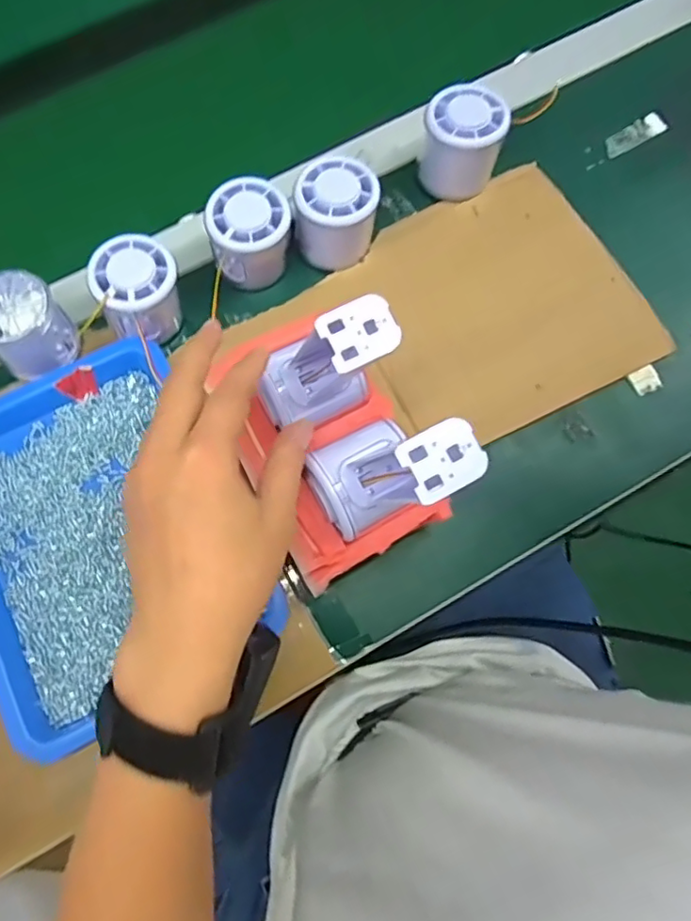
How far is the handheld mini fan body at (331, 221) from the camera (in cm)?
42.5
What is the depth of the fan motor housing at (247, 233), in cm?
42.6
